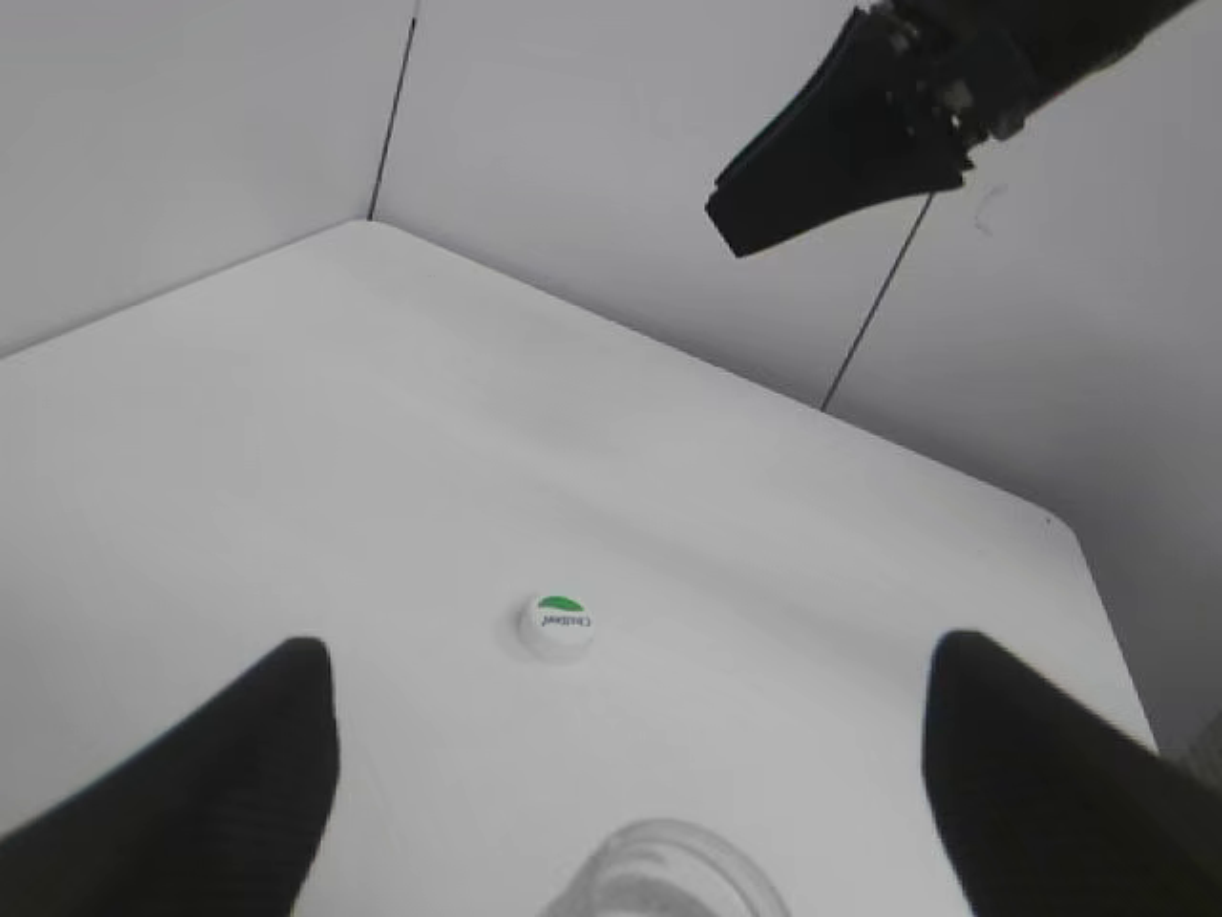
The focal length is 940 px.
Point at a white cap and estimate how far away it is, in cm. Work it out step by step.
Location: (558, 625)
Opposite edges: (520, 627), (592, 627)
Size in pixels = 592 - 520 = 72 px
Physical size ≈ 3.1 cm
Depth = focal length * physical size / size in pixels = 940 * 3.1 / 72 = 40.5 cm
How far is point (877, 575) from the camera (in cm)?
53.0
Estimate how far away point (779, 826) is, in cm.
35.5
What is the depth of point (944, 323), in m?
0.696
